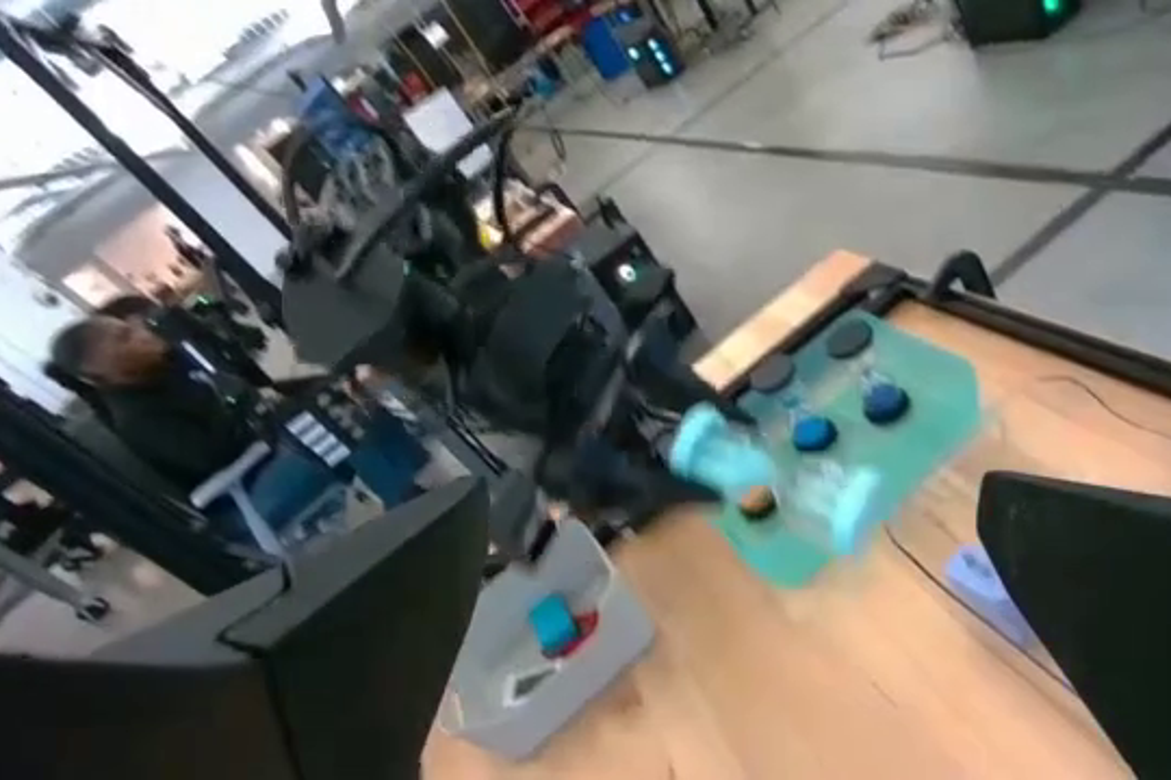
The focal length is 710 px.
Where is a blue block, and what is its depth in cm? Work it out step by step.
Pixel: (976, 583)
Edges: (956, 550), (1010, 640)
Span in pixels = √((1010 − 956)² + (640 − 550)²) = 105 px
Real span ≈ 7.3 cm
Depth = focal length × real span / span in pixels = 710 × 7.3 / 105 = 49.4 cm
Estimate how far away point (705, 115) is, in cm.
505.6
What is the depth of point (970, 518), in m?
0.559
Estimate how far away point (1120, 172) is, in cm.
214.5
